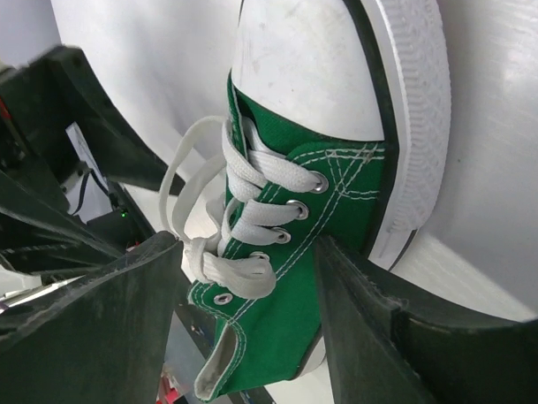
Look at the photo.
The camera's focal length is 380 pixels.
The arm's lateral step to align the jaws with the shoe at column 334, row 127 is 3 cm to the right.
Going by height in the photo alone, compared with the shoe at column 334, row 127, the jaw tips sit lower.
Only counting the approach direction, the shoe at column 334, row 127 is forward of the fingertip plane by 1 cm.
